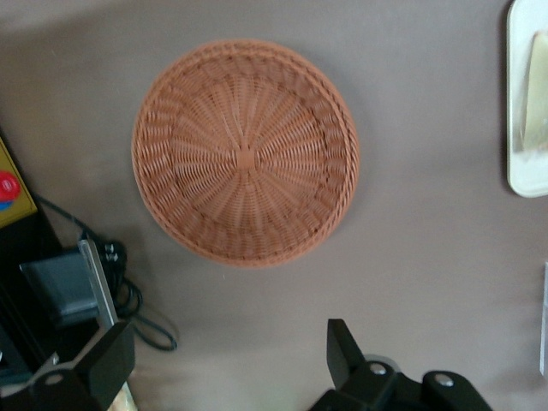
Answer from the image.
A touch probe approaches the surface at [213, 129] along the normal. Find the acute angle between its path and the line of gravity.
1 degree

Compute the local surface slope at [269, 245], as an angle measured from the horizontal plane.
49 degrees

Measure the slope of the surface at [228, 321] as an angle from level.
0 degrees

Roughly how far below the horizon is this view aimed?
71 degrees

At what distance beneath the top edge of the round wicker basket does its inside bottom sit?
4.6cm

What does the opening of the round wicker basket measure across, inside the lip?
27.5cm

